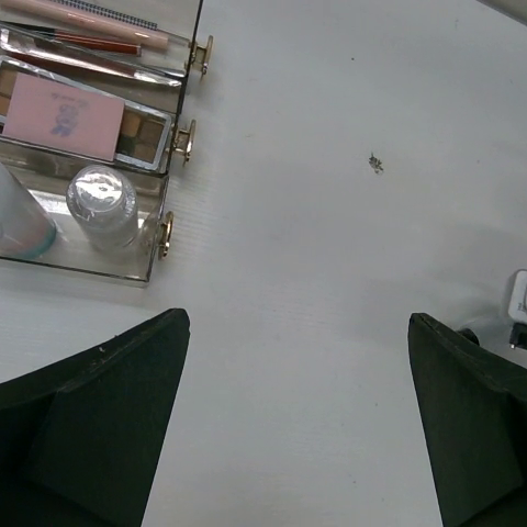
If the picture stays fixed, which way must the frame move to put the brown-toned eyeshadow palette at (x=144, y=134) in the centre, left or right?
left

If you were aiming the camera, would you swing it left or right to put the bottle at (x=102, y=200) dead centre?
left

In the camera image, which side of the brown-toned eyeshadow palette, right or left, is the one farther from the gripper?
left

